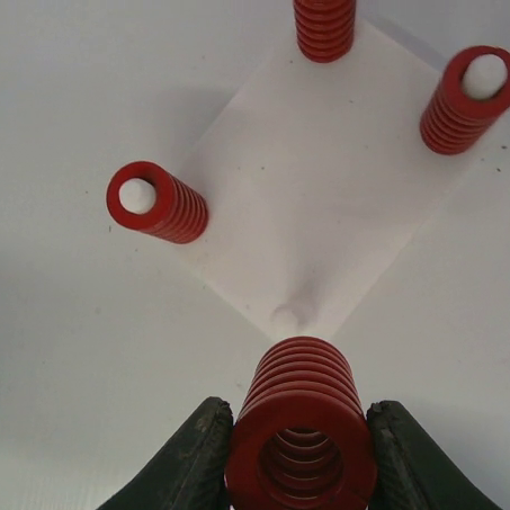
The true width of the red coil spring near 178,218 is 2.8 cm.
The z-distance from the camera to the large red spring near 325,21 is 20.5 cm.
